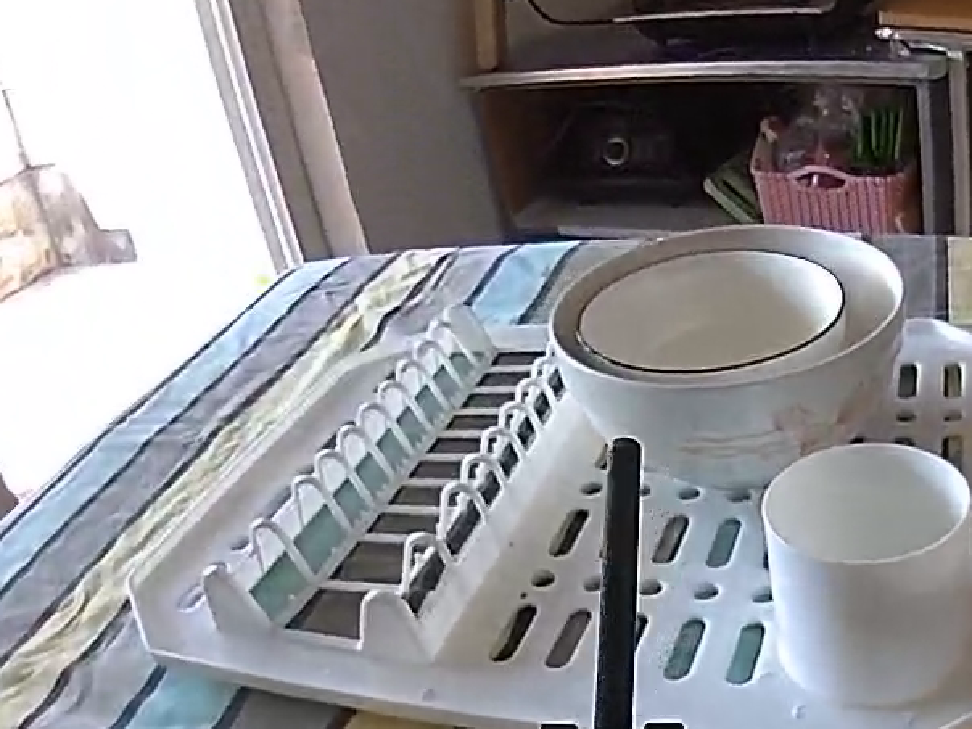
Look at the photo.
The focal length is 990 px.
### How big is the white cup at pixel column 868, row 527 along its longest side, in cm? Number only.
8.8

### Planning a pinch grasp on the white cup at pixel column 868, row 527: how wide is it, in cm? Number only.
6.2

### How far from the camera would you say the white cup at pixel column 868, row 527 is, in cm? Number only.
31.9

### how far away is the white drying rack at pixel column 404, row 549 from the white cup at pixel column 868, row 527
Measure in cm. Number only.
20.7

